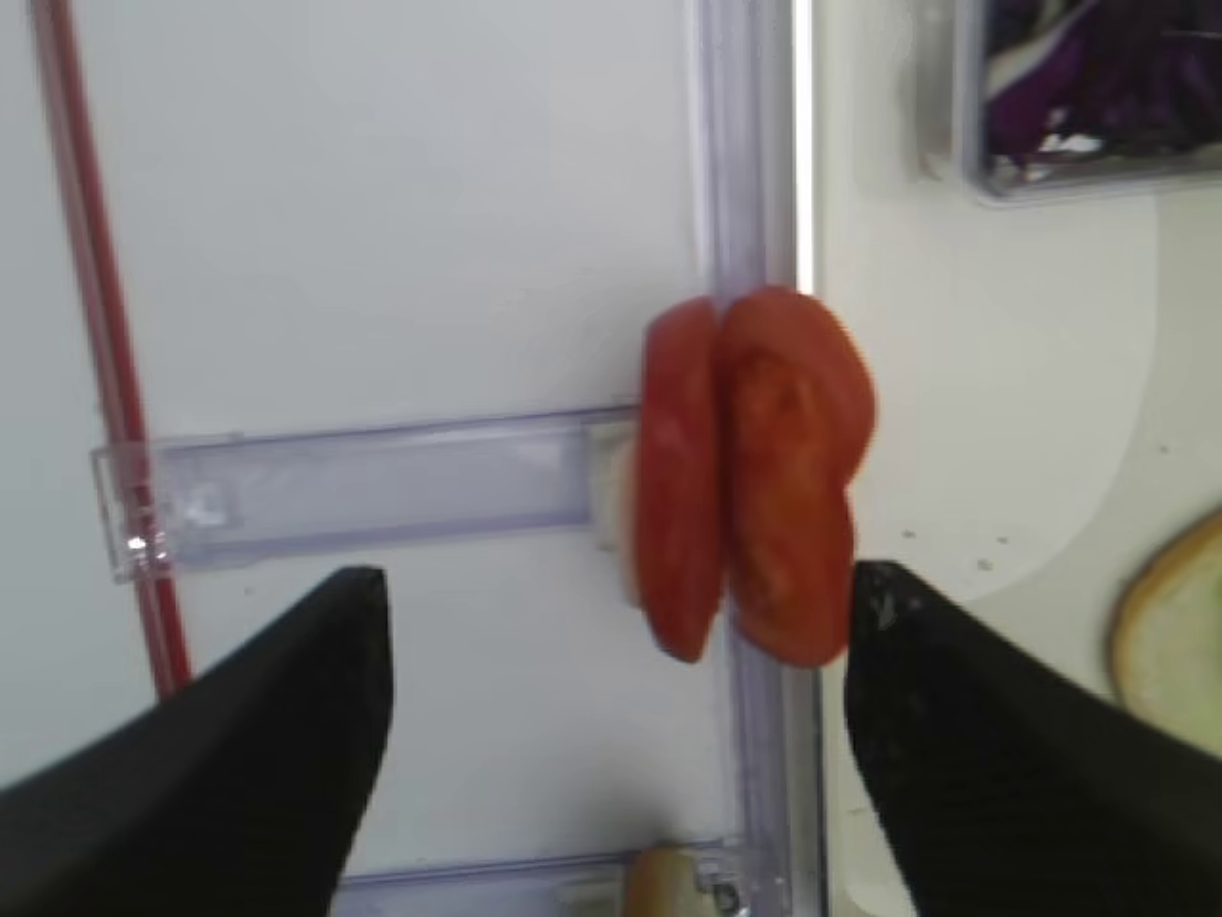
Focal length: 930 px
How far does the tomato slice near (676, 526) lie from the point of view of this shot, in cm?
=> 19.7 cm.
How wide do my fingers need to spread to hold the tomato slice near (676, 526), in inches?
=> 0.7 in.
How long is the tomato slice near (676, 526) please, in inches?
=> 3.1 in.
